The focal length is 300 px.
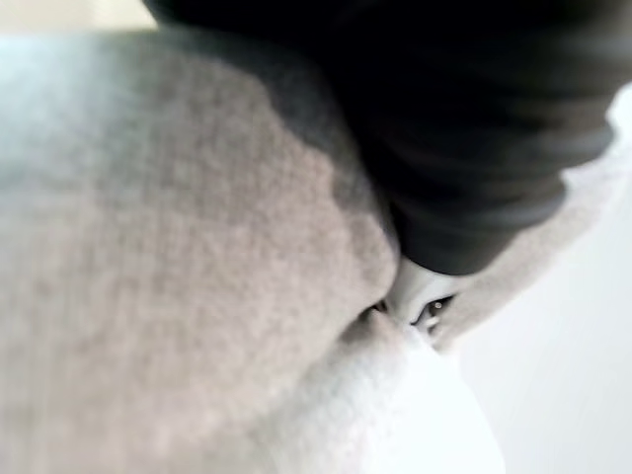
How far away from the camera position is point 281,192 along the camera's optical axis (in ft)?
0.197

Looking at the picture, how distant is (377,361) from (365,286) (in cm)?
2.1

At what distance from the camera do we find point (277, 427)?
0.211 ft

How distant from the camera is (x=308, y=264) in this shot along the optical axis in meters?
0.066

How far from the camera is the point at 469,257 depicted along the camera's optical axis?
0.233ft

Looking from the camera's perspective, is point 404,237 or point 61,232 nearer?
point 61,232

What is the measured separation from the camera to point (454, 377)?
0.096 metres

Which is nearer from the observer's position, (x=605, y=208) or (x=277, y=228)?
(x=277, y=228)

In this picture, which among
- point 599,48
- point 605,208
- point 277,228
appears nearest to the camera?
point 599,48

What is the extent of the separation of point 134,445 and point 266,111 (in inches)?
2.48

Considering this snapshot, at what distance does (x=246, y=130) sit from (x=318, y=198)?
0.76 inches

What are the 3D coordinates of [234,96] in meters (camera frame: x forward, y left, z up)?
(0.054, 0.017, 0.027)

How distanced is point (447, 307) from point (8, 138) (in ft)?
0.348

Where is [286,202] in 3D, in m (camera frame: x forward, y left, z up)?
(0.061, 0.008, 0.008)

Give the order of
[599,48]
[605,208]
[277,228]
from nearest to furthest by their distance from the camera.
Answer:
[599,48]
[277,228]
[605,208]

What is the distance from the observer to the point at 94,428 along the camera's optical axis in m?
0.046

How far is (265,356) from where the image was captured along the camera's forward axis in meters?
0.064

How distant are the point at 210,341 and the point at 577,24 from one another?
0.239 feet

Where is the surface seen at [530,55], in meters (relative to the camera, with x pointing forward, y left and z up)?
(0.040, -0.028, 0.025)

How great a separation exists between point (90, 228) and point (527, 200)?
0.078 meters

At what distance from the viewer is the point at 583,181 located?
0.073 meters

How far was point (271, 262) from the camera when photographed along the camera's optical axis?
0.201 ft

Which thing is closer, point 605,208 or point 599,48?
point 599,48
